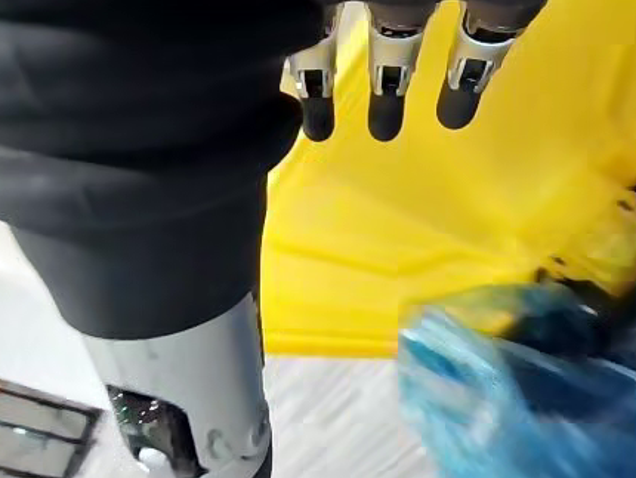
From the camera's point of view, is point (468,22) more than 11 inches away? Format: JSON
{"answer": false}
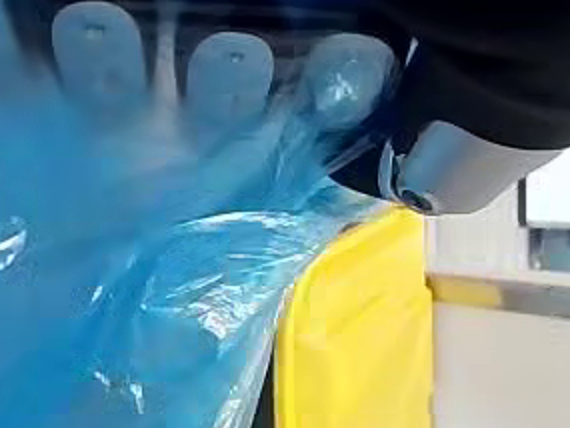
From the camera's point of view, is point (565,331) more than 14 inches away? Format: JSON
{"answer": true}
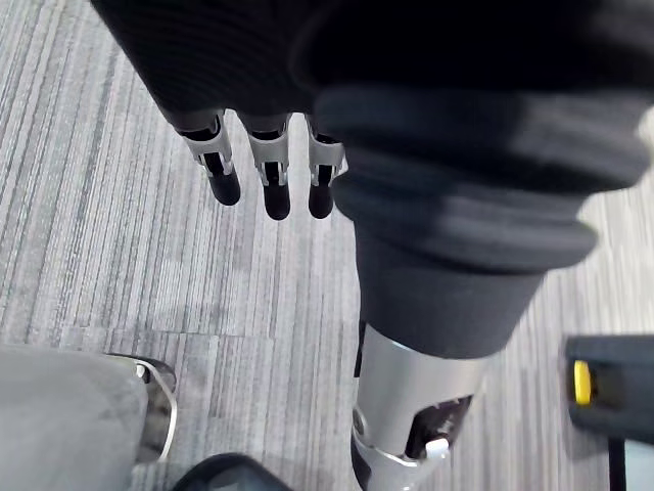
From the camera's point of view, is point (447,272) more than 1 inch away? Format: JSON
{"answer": true}
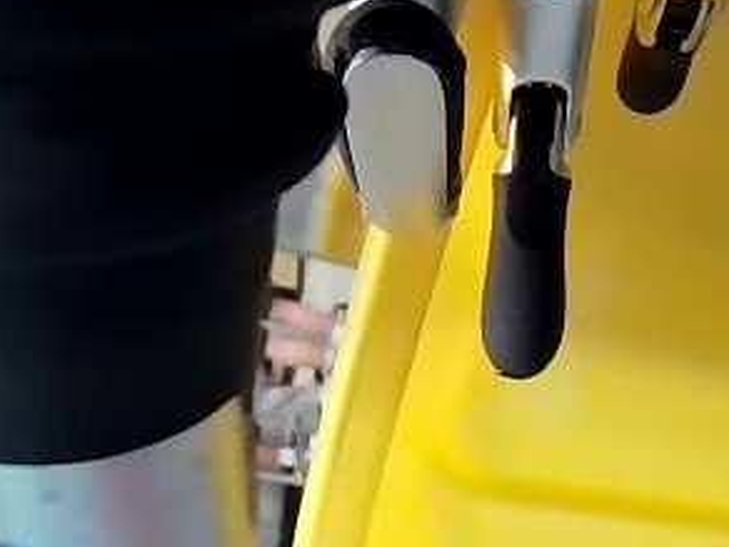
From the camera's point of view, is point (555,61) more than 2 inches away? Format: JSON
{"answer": true}
